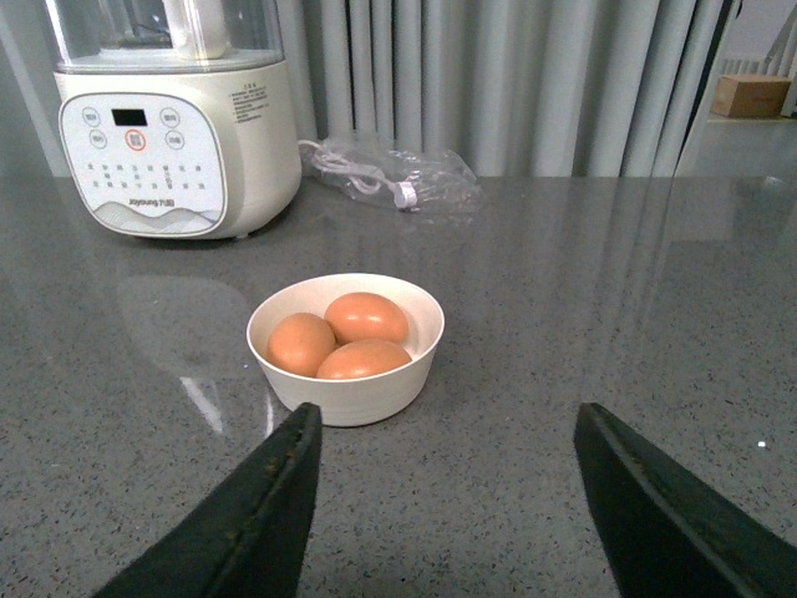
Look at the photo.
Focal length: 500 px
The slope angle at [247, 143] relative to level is 88 deg.
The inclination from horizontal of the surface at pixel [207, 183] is 88 deg.
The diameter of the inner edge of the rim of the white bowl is 109 mm.
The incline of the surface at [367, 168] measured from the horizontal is 42 deg.
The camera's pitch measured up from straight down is 60 deg.
